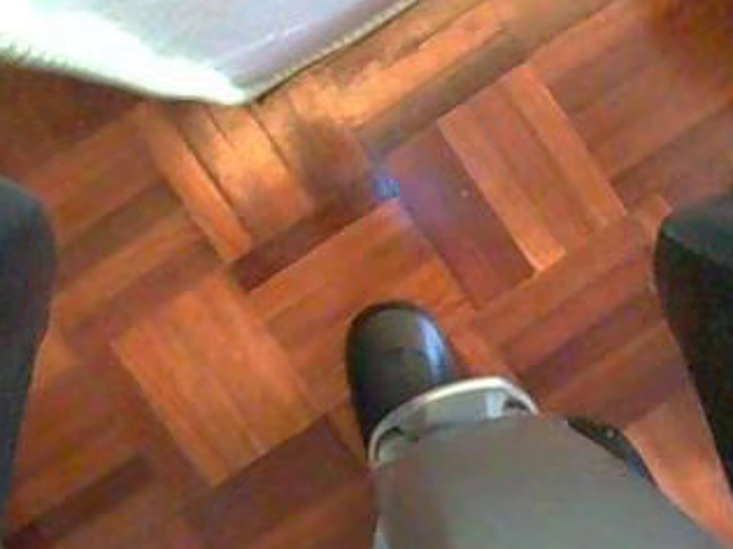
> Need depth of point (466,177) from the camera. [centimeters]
66.1 centimeters
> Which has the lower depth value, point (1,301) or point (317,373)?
Point (1,301)
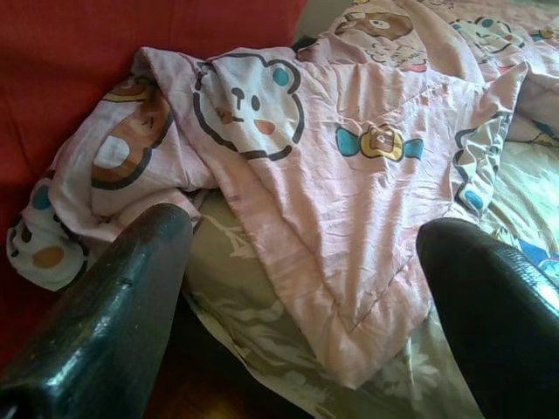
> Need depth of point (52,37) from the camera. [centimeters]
33.4 centimeters
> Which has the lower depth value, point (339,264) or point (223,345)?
Point (339,264)
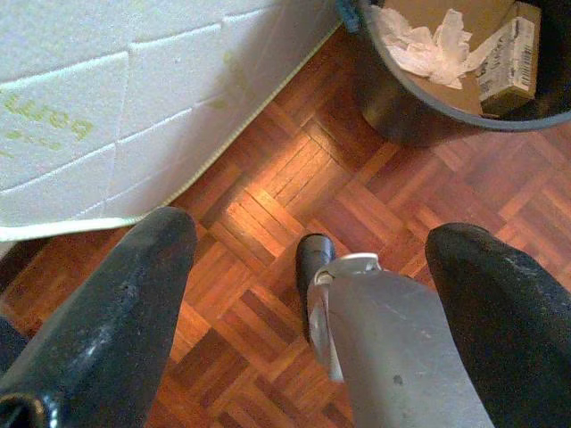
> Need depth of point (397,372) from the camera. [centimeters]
14.3 centimeters
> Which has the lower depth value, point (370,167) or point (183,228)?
Point (183,228)
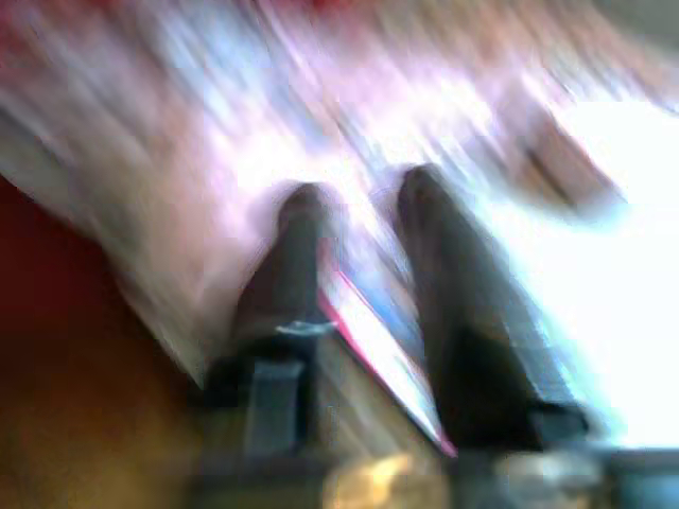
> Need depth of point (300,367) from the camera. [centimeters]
6.9 centimeters
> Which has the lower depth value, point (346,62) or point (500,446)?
Point (500,446)
